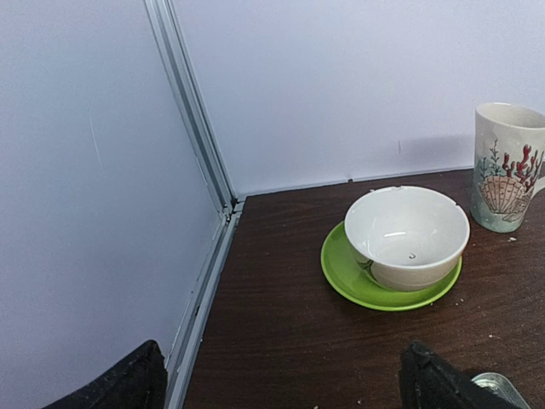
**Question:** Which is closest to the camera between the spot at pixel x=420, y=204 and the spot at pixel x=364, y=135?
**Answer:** the spot at pixel x=420, y=204

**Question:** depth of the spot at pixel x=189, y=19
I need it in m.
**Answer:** approximately 0.356 metres

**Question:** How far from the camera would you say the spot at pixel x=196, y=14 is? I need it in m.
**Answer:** approximately 0.351 metres

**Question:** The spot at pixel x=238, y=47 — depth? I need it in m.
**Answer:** approximately 0.380 metres

